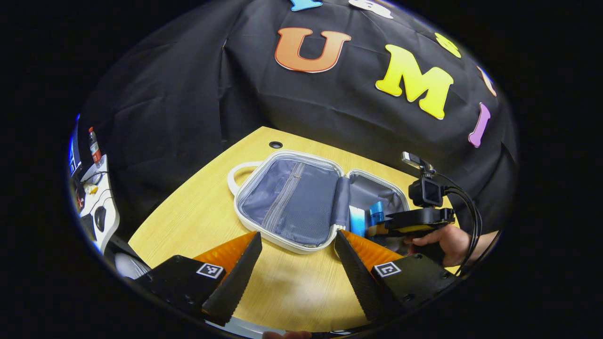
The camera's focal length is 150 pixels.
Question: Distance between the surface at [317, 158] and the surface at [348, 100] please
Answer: 31.9 cm

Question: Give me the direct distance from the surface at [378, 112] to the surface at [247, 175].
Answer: 54.5 cm

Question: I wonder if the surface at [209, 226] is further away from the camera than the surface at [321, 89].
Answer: no

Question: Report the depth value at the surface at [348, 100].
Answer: 50.3 cm

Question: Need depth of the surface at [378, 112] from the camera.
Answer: 49.5 cm

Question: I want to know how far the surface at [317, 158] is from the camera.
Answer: 41.9 cm

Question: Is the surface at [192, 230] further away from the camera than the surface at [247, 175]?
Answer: no

